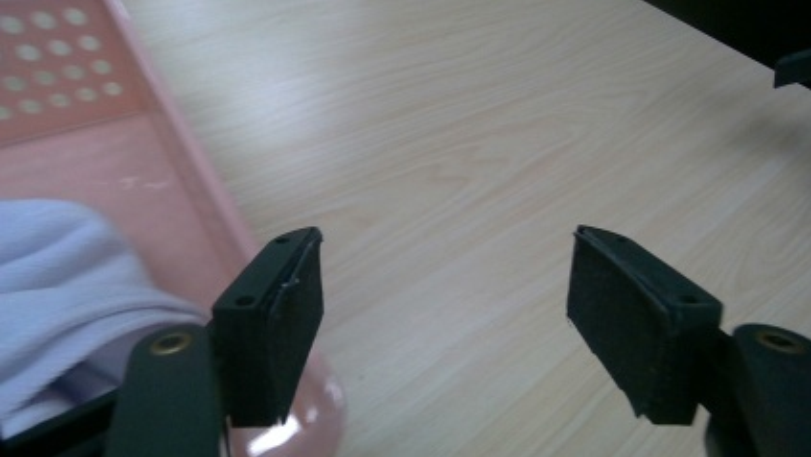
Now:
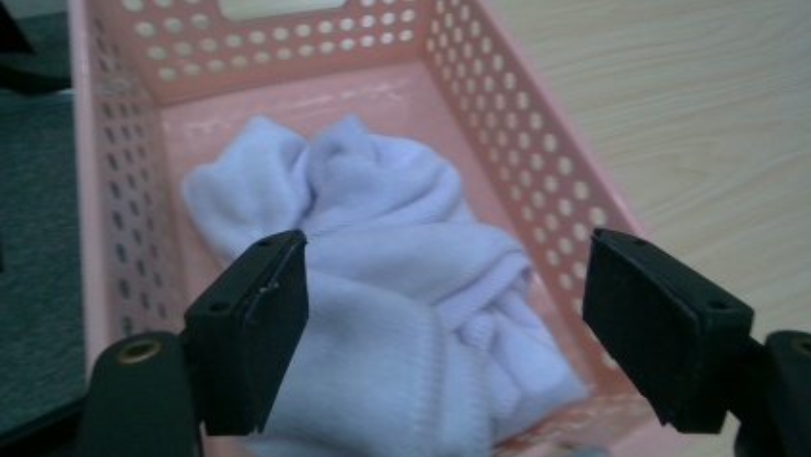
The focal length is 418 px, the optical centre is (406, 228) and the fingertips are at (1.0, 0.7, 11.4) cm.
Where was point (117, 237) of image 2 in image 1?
out of view
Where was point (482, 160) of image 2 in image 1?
[196, 208]
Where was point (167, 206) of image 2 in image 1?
out of view
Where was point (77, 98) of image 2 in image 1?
out of view
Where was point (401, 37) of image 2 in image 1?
[108, 92]
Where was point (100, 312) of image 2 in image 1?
out of view
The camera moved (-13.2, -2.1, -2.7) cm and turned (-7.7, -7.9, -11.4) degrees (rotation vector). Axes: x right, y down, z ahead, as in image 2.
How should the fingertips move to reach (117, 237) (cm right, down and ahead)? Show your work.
Match in image 1: out of view, so can't triangulate
Depth: about 16.3 cm
Right of the camera = (x - centre x) * depth / focal length = (117 - 406) * 16.3 / 418 = -11.3 cm
Down from the camera = (y - centre y) * depth / focal length = (237 - 228) * 16.3 / 418 = 0.4 cm
Offset = (right, down, depth) - fingertips = (-11.3, 0.4, 16.3) - (1.0, 0.7, 11.4) = (-12.3, -0.3, 4.9) cm
Would the fingertips close on that exact spot? no
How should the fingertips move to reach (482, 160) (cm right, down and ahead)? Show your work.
Match in image 1: (196, 208)
Lens distortion: small
Without the rotation = (196, 208) rotated by (7.7, 7.9, 11.4) degrees = (273, 120)
Disparity in x = 273 - 482 = -209 px
Pixels from centre = 273 - 406 = -133 px
Depth = (focal length * move right - pixels from centre * move ahead) / disparity = (418 * (-13.2) - (-133) * (-2.7)) / (-209) = (-5517.6 - 359.1) / (-209) = -5876.7 / (-209) = 28.1 cm
Right of the camera = (x - centre x) * depth / focal length = (482 - 406) * 28.1 / 418 = 5.1 cm
Down from the camera = (y - centre y) * depth / focal length = (160 - 228) * 28.1 / 418 = -4.6 cm
Offset = (right, down, depth) - fingertips = (5.1, -4.6, 28.1) - (1.0, 0.7, 11.4) = (4.1, -5.3, 16.7) cm
Would the fingertips close on that exact spot? no
